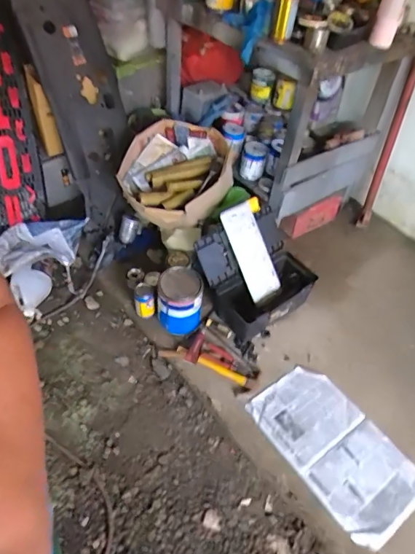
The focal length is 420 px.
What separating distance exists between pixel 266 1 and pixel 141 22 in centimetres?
70.3

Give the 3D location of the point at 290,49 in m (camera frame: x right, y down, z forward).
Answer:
(0.262, -0.715, 1.318)

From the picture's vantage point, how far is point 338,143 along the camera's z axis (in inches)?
69.80

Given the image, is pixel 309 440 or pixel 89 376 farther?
pixel 89 376

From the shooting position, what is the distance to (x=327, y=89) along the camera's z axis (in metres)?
1.721

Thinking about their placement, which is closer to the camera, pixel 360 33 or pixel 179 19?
pixel 360 33

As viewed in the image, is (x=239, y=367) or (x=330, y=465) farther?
(x=239, y=367)

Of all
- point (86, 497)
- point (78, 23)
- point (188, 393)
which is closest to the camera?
point (86, 497)

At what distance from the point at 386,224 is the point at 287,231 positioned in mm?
474

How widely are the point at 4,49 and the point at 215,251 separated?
45.91 inches

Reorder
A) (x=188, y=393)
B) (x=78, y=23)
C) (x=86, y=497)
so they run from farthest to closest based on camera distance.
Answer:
(x=78, y=23) → (x=188, y=393) → (x=86, y=497)

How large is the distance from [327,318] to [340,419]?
37.5 cm

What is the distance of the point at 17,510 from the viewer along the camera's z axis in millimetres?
289

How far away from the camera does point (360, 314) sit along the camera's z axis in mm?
1786

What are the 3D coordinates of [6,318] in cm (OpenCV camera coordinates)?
(-18.0, 3.7, 37.5)

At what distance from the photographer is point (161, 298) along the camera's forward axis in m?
1.513

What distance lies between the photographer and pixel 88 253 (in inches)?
74.26

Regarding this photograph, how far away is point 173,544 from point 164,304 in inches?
29.54

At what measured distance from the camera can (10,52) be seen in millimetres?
1680

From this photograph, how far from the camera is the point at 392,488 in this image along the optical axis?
129.6 cm

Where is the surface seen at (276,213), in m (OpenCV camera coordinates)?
(0.286, -0.265, 1.743)

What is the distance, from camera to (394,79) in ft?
5.084

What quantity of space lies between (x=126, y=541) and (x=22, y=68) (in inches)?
69.90
